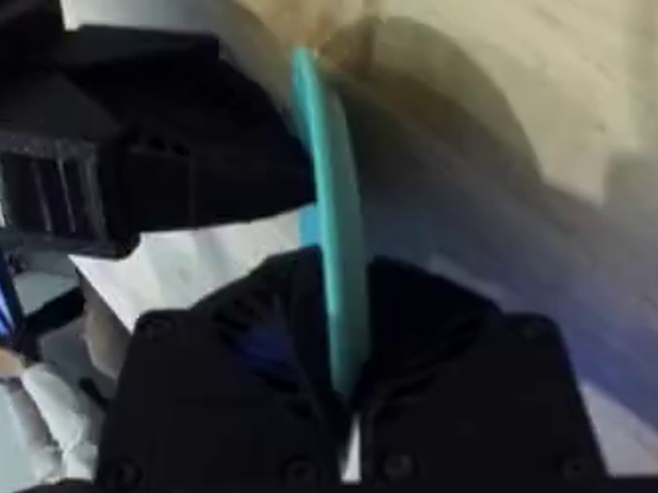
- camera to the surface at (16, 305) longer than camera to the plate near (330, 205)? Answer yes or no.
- yes
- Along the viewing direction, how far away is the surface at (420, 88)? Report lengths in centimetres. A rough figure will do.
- 19 centimetres
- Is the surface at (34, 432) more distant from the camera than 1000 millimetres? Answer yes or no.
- yes
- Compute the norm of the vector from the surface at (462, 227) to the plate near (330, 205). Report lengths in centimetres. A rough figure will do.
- 5 centimetres
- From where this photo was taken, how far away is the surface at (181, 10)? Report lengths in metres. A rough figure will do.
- 0.26 metres
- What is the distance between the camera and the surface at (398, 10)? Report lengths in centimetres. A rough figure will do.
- 18 centimetres
